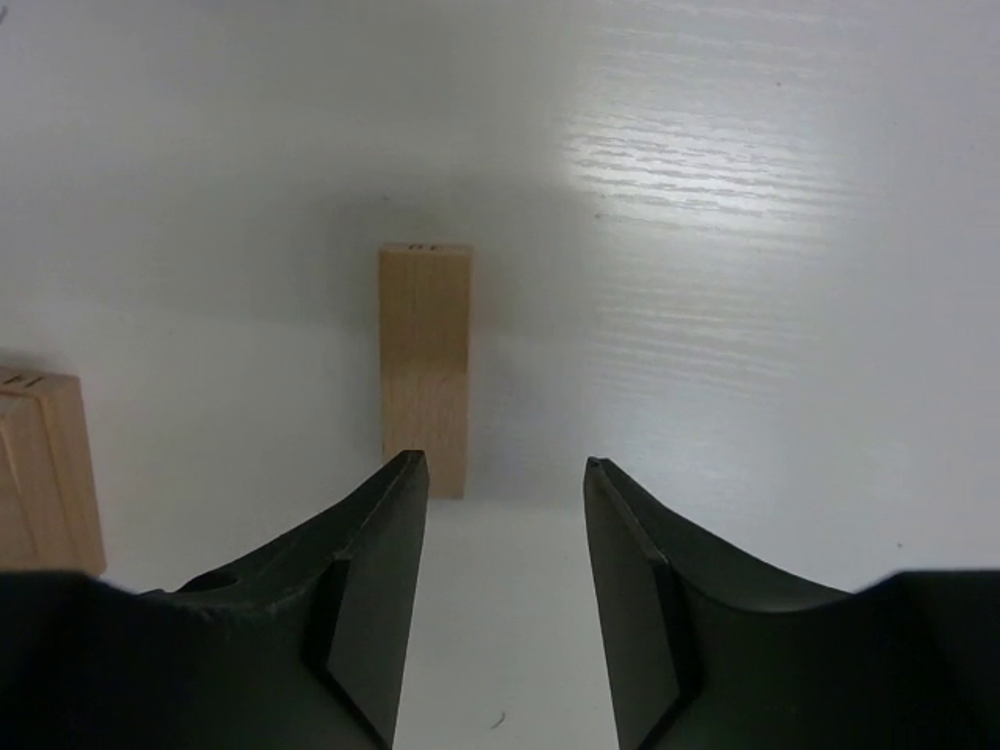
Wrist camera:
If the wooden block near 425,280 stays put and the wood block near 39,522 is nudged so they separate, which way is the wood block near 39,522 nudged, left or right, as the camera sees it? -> left
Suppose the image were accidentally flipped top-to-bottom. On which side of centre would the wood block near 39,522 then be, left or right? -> left
